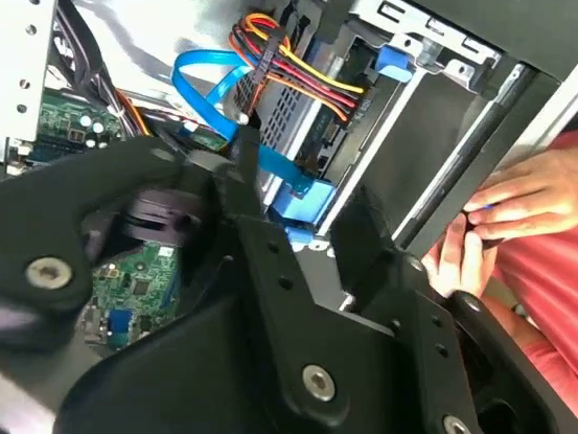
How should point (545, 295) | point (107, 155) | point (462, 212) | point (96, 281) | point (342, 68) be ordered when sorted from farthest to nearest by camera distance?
point (545, 295), point (462, 212), point (96, 281), point (342, 68), point (107, 155)

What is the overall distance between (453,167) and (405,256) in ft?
0.414

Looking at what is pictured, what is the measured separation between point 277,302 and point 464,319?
0.062 metres

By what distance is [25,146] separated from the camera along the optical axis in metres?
0.284

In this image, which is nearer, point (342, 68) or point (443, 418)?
point (443, 418)

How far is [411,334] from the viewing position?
8.8 cm

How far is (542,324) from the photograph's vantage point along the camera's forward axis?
0.696 meters

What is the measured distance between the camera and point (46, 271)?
6.1 centimetres

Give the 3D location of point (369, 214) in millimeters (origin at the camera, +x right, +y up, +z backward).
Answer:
(27, 1, -138)

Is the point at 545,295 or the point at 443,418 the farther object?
the point at 545,295

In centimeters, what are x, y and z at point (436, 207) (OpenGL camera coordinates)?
(8.4, 0.5, -23.8)

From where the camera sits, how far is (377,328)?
0.299 feet

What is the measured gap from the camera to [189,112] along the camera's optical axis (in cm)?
27.6

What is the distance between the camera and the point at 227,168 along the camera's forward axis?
0.115 meters

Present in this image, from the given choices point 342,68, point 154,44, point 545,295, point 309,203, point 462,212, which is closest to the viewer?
point 342,68

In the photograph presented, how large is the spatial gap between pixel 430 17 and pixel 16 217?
0.166 metres

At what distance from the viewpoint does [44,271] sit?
0.201ft

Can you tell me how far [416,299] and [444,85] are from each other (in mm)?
198

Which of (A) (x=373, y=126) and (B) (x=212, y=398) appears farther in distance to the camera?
(A) (x=373, y=126)

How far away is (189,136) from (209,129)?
1.5cm

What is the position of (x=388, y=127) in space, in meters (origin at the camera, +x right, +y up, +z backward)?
(0.052, 0.047, -0.216)

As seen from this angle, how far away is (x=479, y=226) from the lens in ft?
1.568

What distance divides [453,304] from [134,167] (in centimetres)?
9.1
